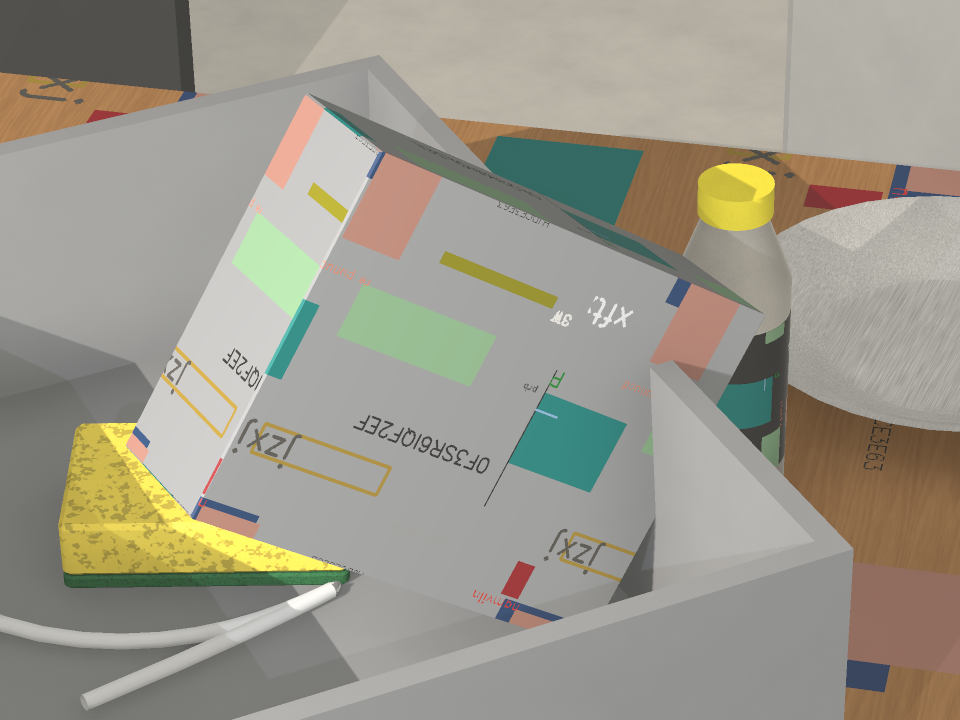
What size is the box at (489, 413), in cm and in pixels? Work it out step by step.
Physical size ≈ 19.1 cm
Endpoints: (214, 272), (654, 498)
Apparent size = √((654 - 214)² + (498 - 272)²) = 495 px
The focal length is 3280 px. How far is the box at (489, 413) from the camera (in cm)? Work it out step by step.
Depth = focal length · physical size / apparent size = 3280 · 19.1 / 495 = 126.6 cm
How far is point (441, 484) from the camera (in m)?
1.19
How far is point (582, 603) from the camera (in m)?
1.24
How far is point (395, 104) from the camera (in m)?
1.39
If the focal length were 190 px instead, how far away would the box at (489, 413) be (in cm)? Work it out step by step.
Depth = focal length · physical size / apparent size = 190 · 19.1 / 495 = 7.3 cm
